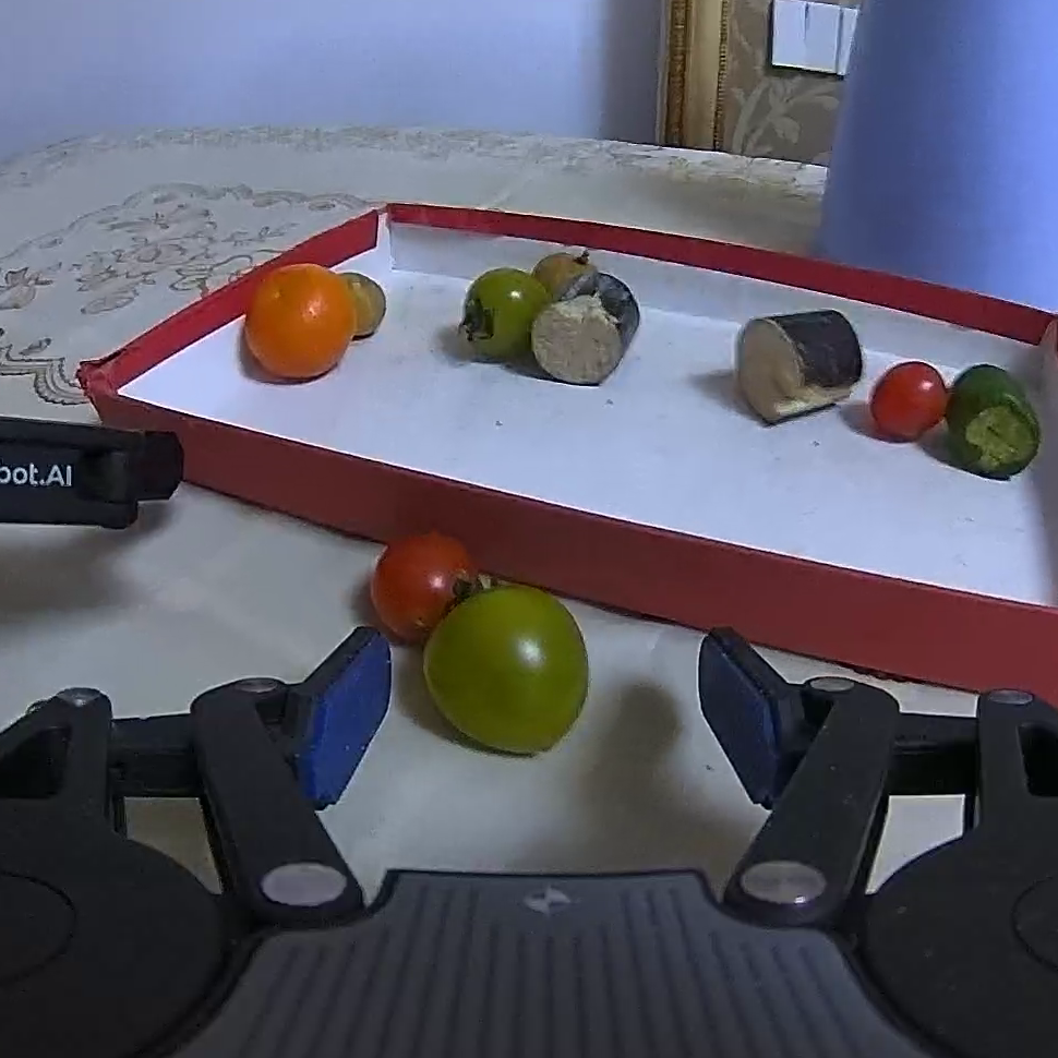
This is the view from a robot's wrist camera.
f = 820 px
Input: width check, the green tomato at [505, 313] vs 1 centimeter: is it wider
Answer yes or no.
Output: Yes
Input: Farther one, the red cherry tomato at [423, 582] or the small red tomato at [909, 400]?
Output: Of the red cherry tomato at [423, 582] and the small red tomato at [909, 400], the camera is farther from the small red tomato.
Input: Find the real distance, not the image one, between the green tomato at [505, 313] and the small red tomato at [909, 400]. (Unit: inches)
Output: Measured in 3D, the distance from the green tomato at [505, 313] to the small red tomato at [909, 400] is 5.8 inches.
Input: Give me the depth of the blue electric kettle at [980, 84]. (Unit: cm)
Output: The blue electric kettle at [980, 84] appears at a camera distance of 30.8 centimeters.
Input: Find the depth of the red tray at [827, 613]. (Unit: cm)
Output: The red tray at [827, 613] sits 17.4 centimeters from the camera.
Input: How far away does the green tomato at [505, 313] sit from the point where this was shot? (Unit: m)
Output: The z-distance from the camera to the green tomato at [505, 313] is 0.296 meters.
